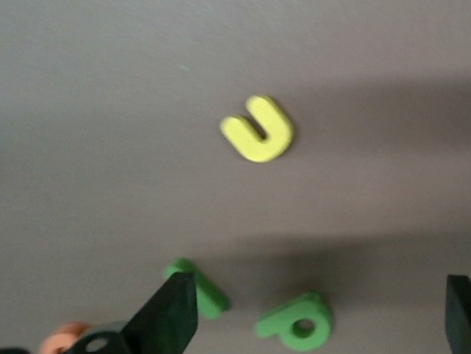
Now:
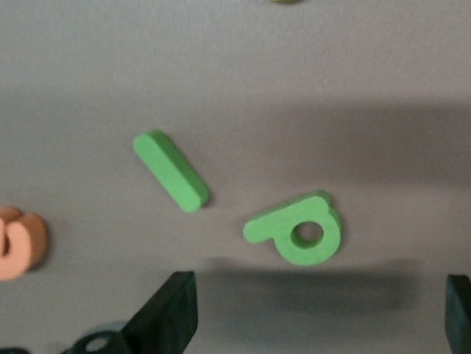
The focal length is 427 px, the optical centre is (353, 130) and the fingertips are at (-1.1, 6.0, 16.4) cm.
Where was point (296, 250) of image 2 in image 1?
[297, 340]
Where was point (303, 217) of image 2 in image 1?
[299, 315]
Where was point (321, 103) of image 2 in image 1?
[304, 231]
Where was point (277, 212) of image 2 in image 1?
[279, 313]
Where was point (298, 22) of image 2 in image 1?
[279, 173]
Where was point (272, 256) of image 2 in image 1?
[279, 344]
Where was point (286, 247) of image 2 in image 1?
[288, 339]
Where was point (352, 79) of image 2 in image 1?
[326, 212]
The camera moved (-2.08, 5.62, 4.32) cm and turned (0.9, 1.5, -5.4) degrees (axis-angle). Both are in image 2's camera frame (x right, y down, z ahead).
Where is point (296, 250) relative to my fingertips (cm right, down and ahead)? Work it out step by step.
Same point in image 1: (297, 340)
Lens distortion: small
Corrected for the turn = (297, 340) rotated by (-0.9, -1.5, 5.4) degrees = (265, 343)
Disparity in y = 343 - 250 = 93 px
Pixels from centre = 343 - 130 = 213 px
Depth = (focal length * move down - pixels from centre * move ahead) / disparity = (427 * 5.62 - 213 * 4.32) / 93 = (2399.74 - 920.16) / 93 = 1479.58 / 93 = 15.9 cm
Right of the camera = (x - centre x) * depth / focal length = (296 - 353) * 15.9 / 427 = -2.1 cm
Down from the camera = (y - centre y) * depth / focal length = (250 - 130) * 15.9 / 427 = 4.5 cm
From the fingertips = (right, down, depth) - fingertips = (-2.1, 4.5, 15.9) - (-1.1, 6.0, 16.4) = (-1.0, -1.5, -0.5) cm
Would the fingertips close on that exact spot? maybe
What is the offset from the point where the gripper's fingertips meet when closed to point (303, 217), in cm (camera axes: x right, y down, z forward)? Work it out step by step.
Same point in image 1: (299, 315)
Lens distortion: small
Corrected for the turn = (299, 315) rotated by (-0.9, -1.5, 5.4) degrees = (269, 317)
Disparity in y = 317 - 217 = 100 px
Pixels from centre = 317 - 130 = 187 px
Depth = (focal length * move down - pixels from centre * move ahead) / disparity = (427 * 5.62 - 187 * 4.32) / 100 = (2399.74 - 807.84) / 100 = 1591.9 / 100 = 15.9 cm
Right of the camera = (x - centre x) * depth / focal length = (303 - 353) * 15.9 / 427 = -1.9 cm
Down from the camera = (y - centre y) * depth / focal length = (217 - 130) * 15.9 / 427 = 3.2 cm
From the fingertips = (right, down, depth) - fingertips = (-1.9, 3.2, 15.9) - (-1.1, 6.0, 16.4) = (-0.8, -2.8, -0.5) cm
Would the fingertips close on that exact spot? no
